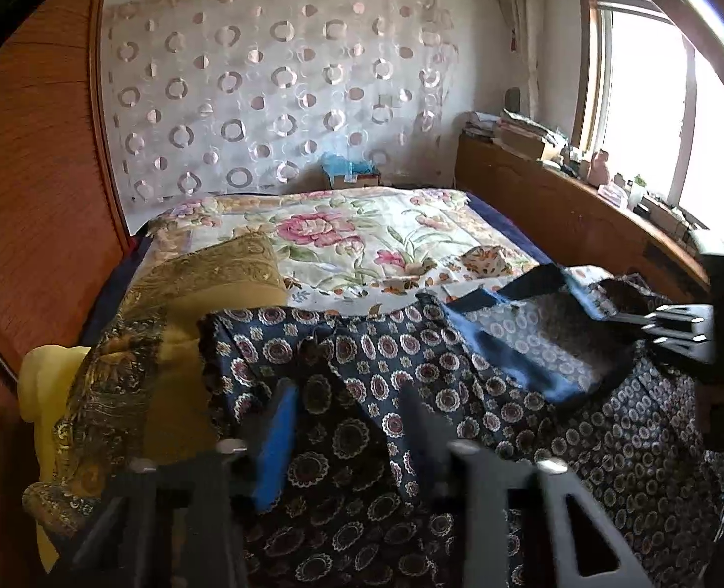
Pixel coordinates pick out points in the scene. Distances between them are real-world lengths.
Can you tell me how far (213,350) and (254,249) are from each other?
14.9 cm

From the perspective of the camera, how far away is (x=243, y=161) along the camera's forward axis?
166.4 cm

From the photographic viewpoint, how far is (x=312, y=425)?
0.402 feet

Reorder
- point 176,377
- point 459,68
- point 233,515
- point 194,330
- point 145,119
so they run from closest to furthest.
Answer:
1. point 233,515
2. point 176,377
3. point 194,330
4. point 145,119
5. point 459,68

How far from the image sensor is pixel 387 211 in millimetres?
1146

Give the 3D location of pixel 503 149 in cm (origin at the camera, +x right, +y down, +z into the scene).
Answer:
(89.5, -92.0, 163.6)

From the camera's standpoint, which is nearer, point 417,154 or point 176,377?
point 176,377

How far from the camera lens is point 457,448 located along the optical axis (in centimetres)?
7.7

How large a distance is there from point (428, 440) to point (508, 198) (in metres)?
1.96

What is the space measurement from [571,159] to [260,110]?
75.00 inches

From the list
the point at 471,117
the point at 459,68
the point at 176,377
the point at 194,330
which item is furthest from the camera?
the point at 471,117

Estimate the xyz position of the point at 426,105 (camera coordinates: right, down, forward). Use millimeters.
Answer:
(446, -1277, 1758)

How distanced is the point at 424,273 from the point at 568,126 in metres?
1.78

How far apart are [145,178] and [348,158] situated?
1.33 meters

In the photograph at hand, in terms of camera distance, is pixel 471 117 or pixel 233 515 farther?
pixel 471 117

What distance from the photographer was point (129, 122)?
4.033 feet

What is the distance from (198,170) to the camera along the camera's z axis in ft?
5.23

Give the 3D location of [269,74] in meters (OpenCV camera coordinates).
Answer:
(-0.511, -1.300, 1.391)

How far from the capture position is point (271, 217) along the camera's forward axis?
1061 millimetres

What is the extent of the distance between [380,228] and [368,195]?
13.06 inches

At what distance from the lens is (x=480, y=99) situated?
183.9cm

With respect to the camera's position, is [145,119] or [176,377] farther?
[145,119]

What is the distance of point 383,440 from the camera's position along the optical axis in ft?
0.38
